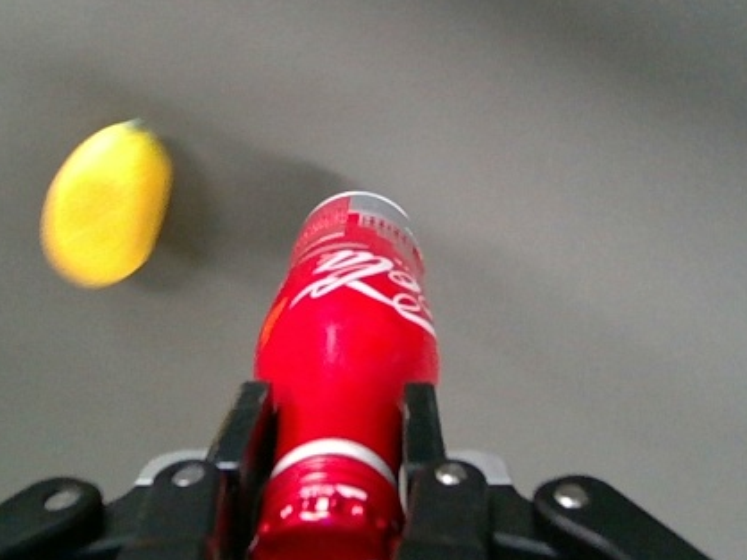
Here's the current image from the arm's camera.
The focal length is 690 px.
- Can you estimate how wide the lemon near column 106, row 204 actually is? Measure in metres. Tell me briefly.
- 0.055m
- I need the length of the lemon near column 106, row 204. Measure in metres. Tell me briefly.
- 0.085m end to end.
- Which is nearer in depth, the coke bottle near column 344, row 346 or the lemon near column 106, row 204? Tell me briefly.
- The coke bottle is closer.
